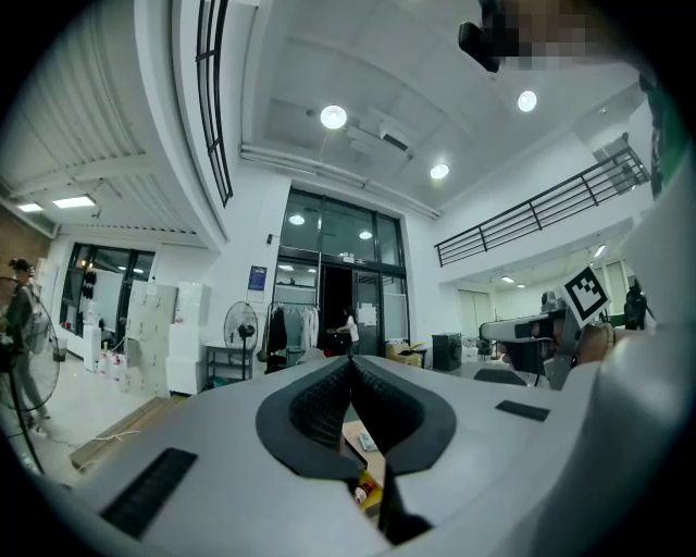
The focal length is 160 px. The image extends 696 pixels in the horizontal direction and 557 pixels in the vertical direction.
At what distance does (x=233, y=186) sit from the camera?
9.844 feet

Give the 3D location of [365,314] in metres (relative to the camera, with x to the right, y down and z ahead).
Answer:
(0.471, 0.990, 4.087)

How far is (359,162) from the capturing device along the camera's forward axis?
14.833ft

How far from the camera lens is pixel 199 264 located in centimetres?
242.2

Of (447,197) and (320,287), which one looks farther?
(447,197)

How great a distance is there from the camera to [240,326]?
197.3cm

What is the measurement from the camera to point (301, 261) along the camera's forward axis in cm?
365.6

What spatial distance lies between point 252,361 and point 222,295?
1305 mm

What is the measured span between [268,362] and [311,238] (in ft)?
9.628

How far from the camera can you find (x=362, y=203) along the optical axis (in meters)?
4.776

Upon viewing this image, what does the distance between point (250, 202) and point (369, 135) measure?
316.6 centimetres

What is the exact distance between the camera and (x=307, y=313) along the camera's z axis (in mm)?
2940

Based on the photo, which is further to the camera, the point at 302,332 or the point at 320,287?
the point at 320,287

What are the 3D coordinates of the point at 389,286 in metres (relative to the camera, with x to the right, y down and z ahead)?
(1.243, 0.312, 4.710)

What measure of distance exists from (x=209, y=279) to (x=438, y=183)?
7.112 m

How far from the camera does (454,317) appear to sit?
5.117m

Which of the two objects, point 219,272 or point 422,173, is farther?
point 422,173
